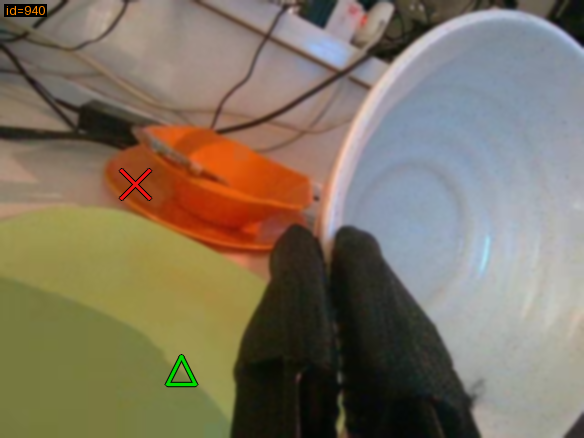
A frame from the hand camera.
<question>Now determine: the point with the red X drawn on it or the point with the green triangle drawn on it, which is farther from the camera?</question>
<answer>point with the red X drawn on it</answer>
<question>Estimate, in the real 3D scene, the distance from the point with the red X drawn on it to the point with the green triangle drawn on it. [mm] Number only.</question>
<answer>202</answer>
